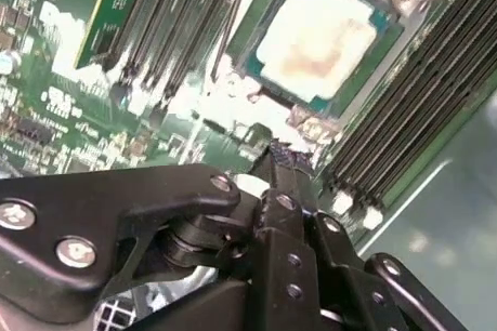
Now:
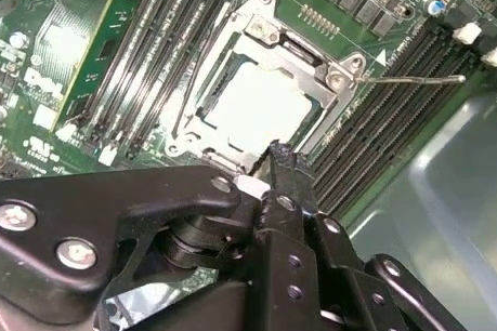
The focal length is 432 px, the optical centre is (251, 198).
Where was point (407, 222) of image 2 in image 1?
[492, 167]
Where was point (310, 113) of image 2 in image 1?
[372, 43]
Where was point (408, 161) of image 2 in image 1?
[485, 100]
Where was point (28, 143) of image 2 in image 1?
[47, 96]
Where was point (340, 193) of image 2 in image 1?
[404, 141]
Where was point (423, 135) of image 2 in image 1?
out of view
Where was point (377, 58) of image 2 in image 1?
out of view
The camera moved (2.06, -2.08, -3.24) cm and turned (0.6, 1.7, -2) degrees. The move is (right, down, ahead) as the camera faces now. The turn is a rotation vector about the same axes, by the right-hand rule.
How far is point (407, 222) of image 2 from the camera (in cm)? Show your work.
Match in image 1: (492, 167)
Lens distortion: small
With the camera's turn undone = (492, 167) rotated by (-0.6, -1.7, 2) degrees = (476, 180)
Parallax in x = 476 − 407 = 69 px
Pixels from centre = 476 − 251 = 225 px
Depth = (focal length × move right − pixels from centre × move ahead) ÷ parallax = (432 × 2.06 − 225 × (-3.24)) ÷ 69 = (889.92 − (-729)) ÷ 69 = 1618.92 ÷ 69 = 23.5 cm
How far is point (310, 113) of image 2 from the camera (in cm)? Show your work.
Match in image 1: (372, 43)
Lens distortion: small
With the camera's turn undone = (372, 43) rotated by (-0.6, -1.7, 2) degrees = (363, 53)
Parallax in y = 53 − 113 = -60 px
Pixels from centre = 53 − 198 = -145 px
Depth = (focal length × move down − pixels from centre × move ahead) ÷ parallax = (432 × (-2.08) − (-145) × (-3.24)) ÷ (-60) = (-898.56 − 469.8) ÷ (-60) = -1368.36 ÷ (-60) = 22.8 cm
